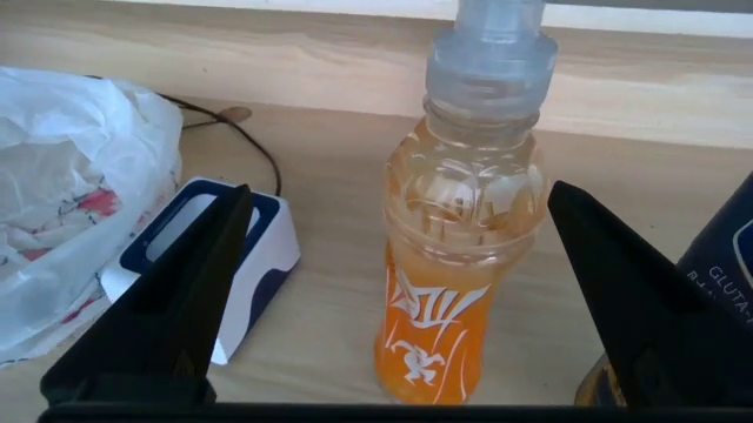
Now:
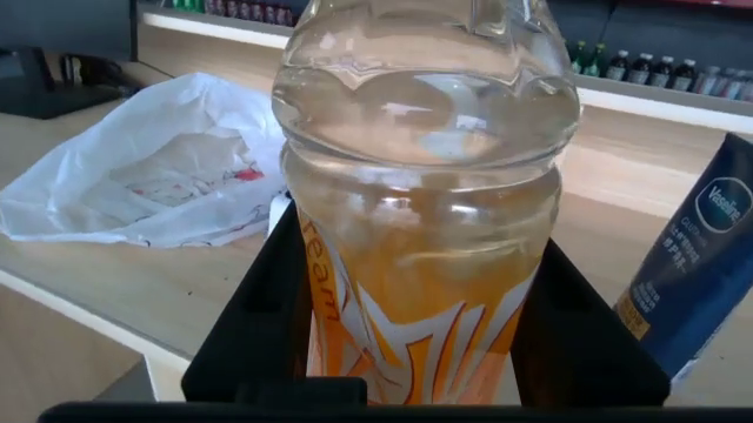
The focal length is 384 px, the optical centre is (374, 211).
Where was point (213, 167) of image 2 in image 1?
[44, 196]
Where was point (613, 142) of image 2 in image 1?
[568, 59]
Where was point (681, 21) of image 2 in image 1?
out of view
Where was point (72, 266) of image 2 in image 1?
out of view
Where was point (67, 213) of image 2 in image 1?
out of view
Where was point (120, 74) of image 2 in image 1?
out of view
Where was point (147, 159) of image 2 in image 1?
out of view
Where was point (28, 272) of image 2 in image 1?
out of view
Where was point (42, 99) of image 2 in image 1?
out of view
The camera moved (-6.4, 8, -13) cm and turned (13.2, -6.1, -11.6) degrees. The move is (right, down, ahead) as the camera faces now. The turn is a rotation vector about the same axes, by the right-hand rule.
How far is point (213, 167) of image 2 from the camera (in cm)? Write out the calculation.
In image 1: (44, 196)
Lens distortion: small
Without the rotation = (44, 196) rotated by (-13.2, 6.1, 11.6) degrees = (110, 225)
Disparity in x = 110 - 213 = -103 px
Pixels from centre = 110 - 374 = -264 px
Depth = (focal length * move right - pixels from centre * move ahead) / disparity = (384 * (-6.4) - (-264) * (-13)) / (-103) = (-2457.6 - 3432) / (-103) = -5889.6 / (-103) = 57.2 cm
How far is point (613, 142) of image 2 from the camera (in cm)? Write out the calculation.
In image 1: (568, 59)
Lens distortion: small
Without the rotation = (568, 59) rotated by (-13.2, 6.1, 11.6) degrees = (629, 193)
Disparity in y = 193 - 142 = 51 px
Pixels from centre = 193 - 211 = -18 px
Depth = (focal length * move down - pixels from centre * move ahead) / disparity = (384 * 8 - (-18) * (-13)) / 51 = (3072 - 234) / 51 = 2838 / 51 = 55.6 cm
